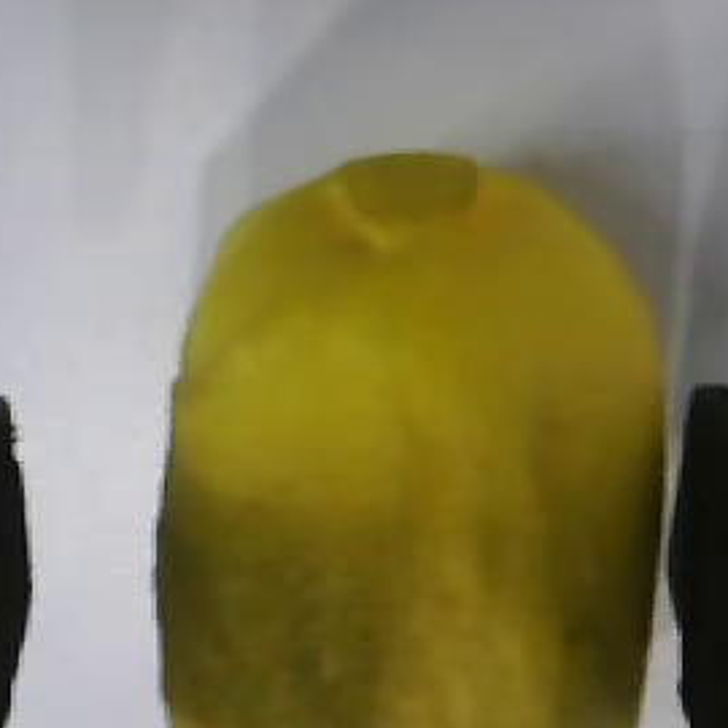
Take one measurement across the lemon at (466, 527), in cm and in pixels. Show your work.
Actual span ≈ 3.9 cm
Edges: (160, 527), (659, 527)
Span in pixels = 659 - 160 = 499 px
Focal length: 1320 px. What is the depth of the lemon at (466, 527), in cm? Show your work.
Depth = focal length × actual span / span in pixels = 1320 × 3.9 / 499 = 10.3 cm
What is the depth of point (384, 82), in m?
0.132
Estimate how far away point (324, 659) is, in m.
0.098
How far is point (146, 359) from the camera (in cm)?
14.6
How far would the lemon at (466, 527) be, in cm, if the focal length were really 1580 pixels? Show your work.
Depth = focal length × actual span / span in pixels = 1580 × 3.9 / 499 = 12.3 cm
